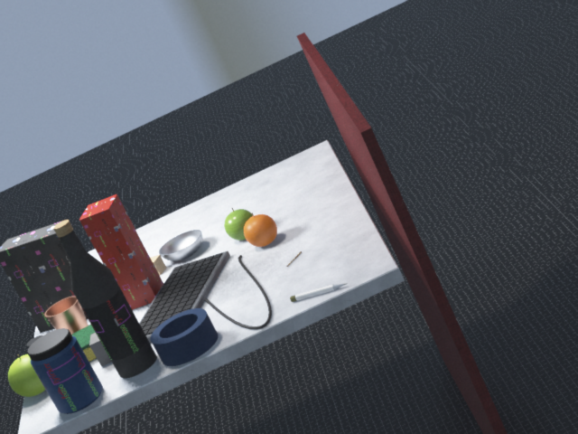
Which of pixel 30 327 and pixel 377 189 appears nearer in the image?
pixel 377 189

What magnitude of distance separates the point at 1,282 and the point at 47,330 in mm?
2870

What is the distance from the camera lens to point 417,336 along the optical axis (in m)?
3.54

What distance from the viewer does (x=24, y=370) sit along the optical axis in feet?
8.07

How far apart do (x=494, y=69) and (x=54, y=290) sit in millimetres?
2959

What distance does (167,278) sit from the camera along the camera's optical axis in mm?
2717

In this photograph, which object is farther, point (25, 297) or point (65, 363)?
point (25, 297)

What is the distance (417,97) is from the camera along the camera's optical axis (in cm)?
539.5

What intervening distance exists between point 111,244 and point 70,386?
0.39m

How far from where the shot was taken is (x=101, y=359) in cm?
248.4

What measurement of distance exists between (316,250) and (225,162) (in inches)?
126.82

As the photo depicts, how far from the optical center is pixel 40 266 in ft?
8.91

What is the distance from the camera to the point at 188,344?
7.640ft

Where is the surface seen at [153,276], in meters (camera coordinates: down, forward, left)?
(0.119, 2.696, 0.272)

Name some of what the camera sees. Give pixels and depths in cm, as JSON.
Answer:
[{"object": "jar", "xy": [64, 371], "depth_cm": 232.0}, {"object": "bowl", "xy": [181, 246], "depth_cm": 287.2}]

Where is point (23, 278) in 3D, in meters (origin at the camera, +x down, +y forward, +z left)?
(0.125, 2.741, 0.544)

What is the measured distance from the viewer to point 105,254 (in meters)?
2.64

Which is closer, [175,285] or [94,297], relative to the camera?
[94,297]
